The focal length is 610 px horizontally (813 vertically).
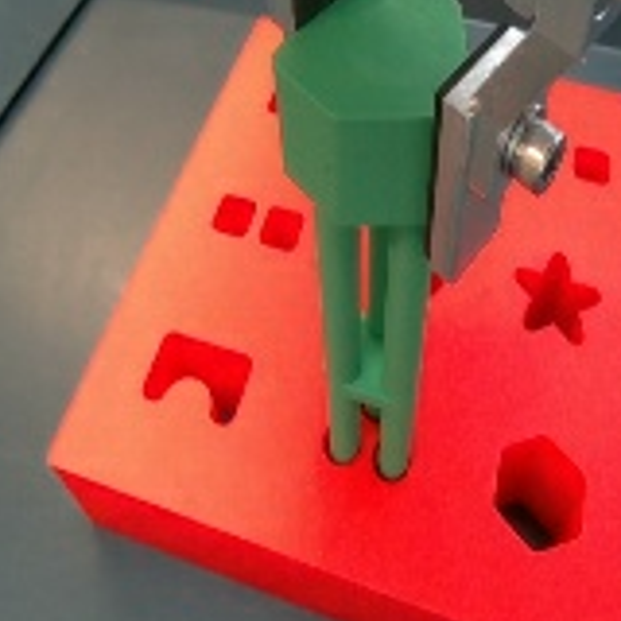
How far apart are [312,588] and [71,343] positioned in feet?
0.560

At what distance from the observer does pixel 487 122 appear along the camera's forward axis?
0.113 metres

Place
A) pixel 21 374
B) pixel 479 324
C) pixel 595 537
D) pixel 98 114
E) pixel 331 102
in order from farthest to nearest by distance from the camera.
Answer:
1. pixel 98 114
2. pixel 21 374
3. pixel 479 324
4. pixel 595 537
5. pixel 331 102

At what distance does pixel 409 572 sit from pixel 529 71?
0.145 metres

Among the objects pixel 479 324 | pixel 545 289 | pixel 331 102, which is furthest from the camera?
pixel 545 289

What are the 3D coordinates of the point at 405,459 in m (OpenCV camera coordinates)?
(0.035, 0.041, 0.220)

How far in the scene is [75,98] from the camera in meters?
0.416

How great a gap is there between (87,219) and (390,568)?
0.806ft

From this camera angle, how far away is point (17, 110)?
1.360 ft

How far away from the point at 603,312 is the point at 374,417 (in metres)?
0.107

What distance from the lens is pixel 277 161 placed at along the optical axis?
1.011 feet

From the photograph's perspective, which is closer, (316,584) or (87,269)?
(316,584)

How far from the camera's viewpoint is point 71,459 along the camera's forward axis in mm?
243

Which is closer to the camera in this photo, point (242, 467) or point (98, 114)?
point (242, 467)

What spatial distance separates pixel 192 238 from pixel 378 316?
11.7 centimetres

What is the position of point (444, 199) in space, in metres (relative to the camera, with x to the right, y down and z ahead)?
(0.029, -0.018, 0.129)

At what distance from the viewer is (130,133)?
396 millimetres

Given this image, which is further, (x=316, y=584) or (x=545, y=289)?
(x=545, y=289)

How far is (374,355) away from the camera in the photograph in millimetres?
212

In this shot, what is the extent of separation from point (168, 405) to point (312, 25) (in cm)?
14.6

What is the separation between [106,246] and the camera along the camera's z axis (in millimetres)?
355

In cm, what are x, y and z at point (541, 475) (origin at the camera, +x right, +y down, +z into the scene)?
(9.5, 5.1, 24.4)

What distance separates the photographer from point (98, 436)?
247mm
